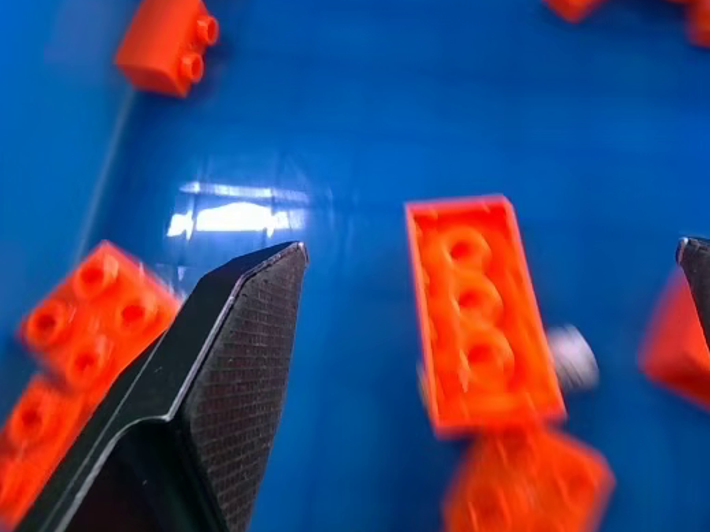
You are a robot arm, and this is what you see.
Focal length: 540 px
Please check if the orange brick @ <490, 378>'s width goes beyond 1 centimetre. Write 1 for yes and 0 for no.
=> 1
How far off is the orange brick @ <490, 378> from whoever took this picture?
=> That's 13.4 centimetres.
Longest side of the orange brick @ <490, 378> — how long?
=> That's around 6.1 centimetres.
